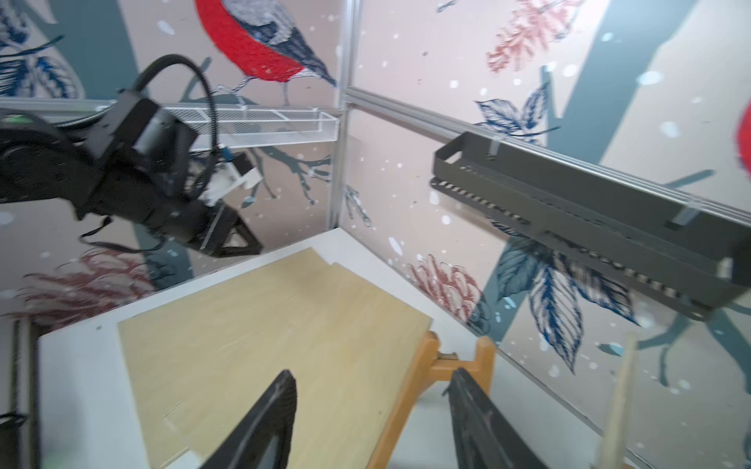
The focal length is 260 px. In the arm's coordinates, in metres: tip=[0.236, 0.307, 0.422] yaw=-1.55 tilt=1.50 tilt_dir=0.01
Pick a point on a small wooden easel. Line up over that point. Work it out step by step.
Small wooden easel: pixel (427, 366)
Where the gripper would land: below the picture
Gap right in the picture: about 0.091 m
Gap up in the picture: about 0.135 m
Picture right, in the arm's axes = (cos(yaw), sin(yaw)) = (cos(-1.55), sin(-1.55)) = (0.021, -1.000)
Picture up, in the arm's axes = (-sin(yaw), cos(yaw)) = (1.000, 0.021)
Move = gap right * picture right + gap up * picture up = 0.091 * (0.021, -1.000) + 0.135 * (1.000, 0.021) = (0.137, -0.088) m
Target = tip + move = (0.236, 0.307) + (0.137, -0.088) = (0.373, 0.219) m
Distance to move = sqrt(0.137^2 + (-0.088)^2) = 0.163 m
Lined up before the move (within 0.02 m)? 0.163 >= 0.02, so no
